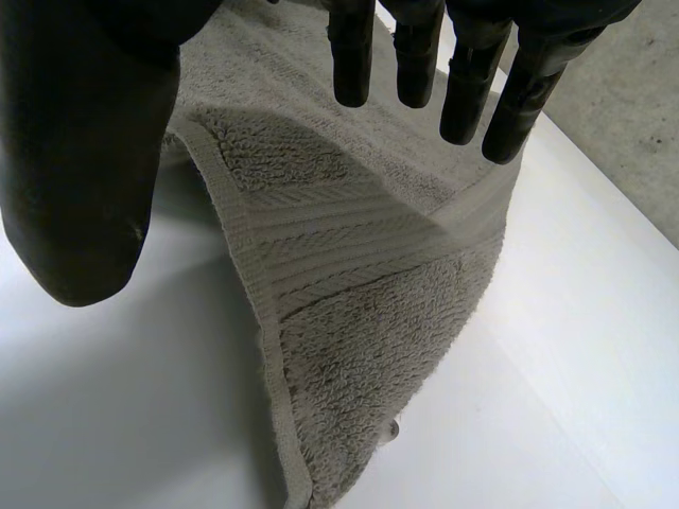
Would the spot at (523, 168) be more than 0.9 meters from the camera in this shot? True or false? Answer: false
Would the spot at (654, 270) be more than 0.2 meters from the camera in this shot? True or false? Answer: true
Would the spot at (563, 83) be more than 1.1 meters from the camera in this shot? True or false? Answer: false
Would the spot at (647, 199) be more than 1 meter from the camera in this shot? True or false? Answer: false
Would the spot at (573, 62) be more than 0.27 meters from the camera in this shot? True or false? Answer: true
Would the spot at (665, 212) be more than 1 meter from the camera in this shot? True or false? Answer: false
